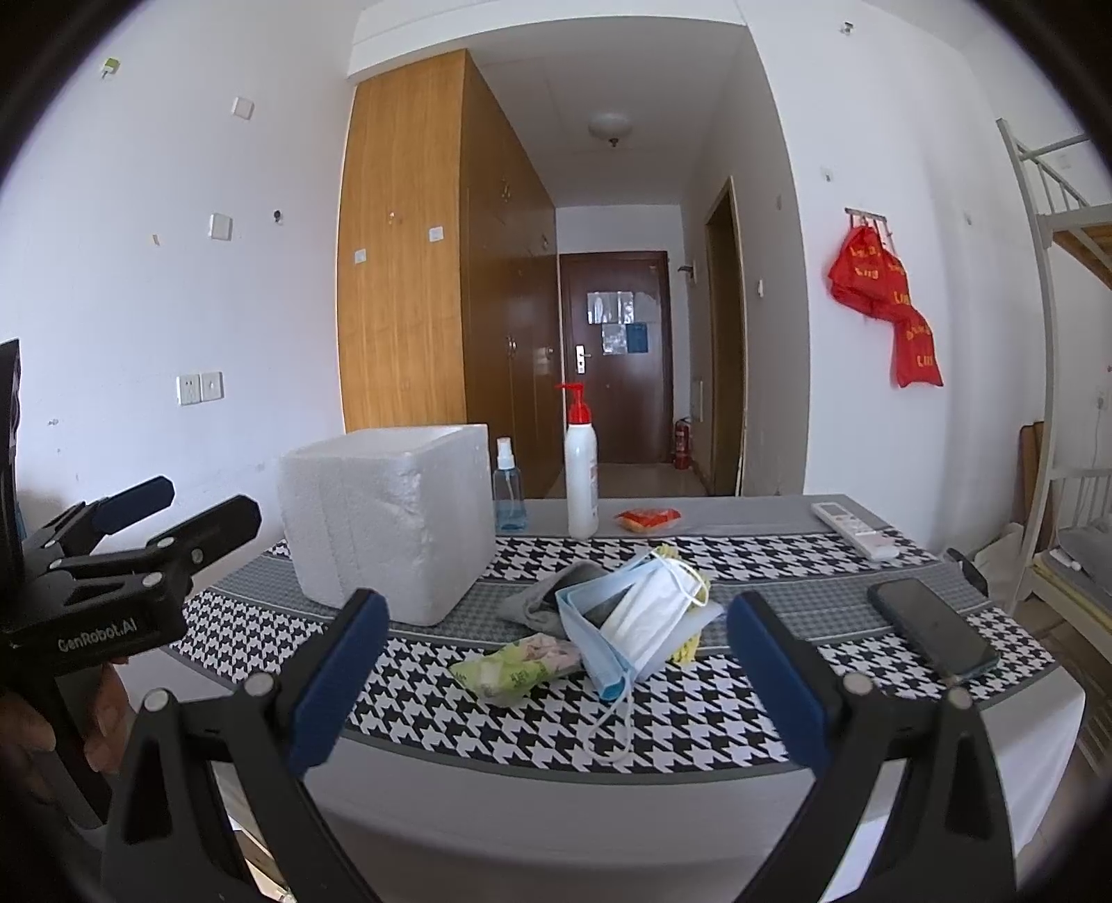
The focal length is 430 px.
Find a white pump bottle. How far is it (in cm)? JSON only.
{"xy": [582, 478], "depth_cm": 52.9}
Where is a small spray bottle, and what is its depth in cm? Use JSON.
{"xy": [509, 490], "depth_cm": 57.8}
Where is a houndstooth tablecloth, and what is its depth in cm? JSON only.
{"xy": [730, 723], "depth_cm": 22.9}
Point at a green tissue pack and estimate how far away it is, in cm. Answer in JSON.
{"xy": [518, 667], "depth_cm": 26.6}
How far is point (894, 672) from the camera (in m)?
0.228
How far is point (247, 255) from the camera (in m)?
1.006
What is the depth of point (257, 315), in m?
1.116
